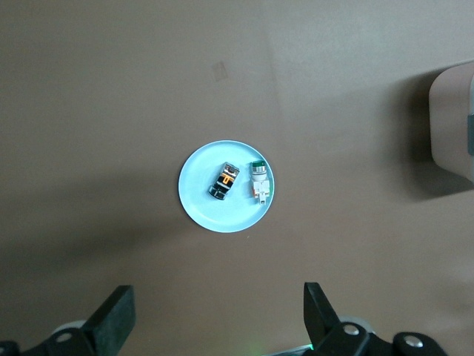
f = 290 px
Right now, the blue plate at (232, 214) is 0.424 metres from the gripper tips.
